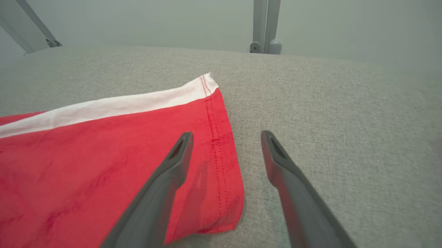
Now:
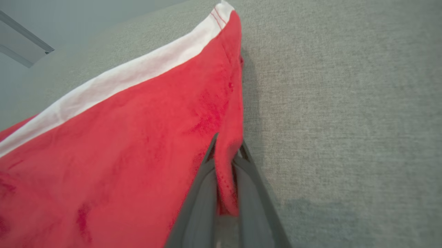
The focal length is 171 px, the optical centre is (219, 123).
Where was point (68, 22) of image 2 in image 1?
[80, 23]
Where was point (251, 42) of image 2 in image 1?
[227, 106]
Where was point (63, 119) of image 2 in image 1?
[53, 125]
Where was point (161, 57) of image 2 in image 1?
[155, 98]
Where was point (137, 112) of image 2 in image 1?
[121, 138]
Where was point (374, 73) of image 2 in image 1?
[301, 157]
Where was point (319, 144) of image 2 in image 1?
[250, 201]
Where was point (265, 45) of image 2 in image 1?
[236, 113]
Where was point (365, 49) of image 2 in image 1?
[301, 137]
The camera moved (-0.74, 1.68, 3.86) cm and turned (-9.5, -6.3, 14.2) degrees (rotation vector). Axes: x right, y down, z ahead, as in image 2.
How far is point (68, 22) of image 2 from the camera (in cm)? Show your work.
Same point in image 1: (80, 23)
Lens distortion: too large to triangulate
Depth ≈ 65.2 cm
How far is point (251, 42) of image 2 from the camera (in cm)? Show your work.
Same point in image 1: (227, 106)
Lens distortion: small
Without the rotation = (227, 106) rotated by (9.5, 6.3, -14.2) degrees = (238, 73)
Disparity in y = 73 - 42 = 31 px
Pixels from centre = 73 - 123 = -50 px
Depth = (focal length × move down - pixels from centre × move ahead) / disparity = (171 × 1.68 - (-50) × 3.86) / 31 = (287.28 - (-193)) / 31 = 480.28 / 31 = 15.5 cm
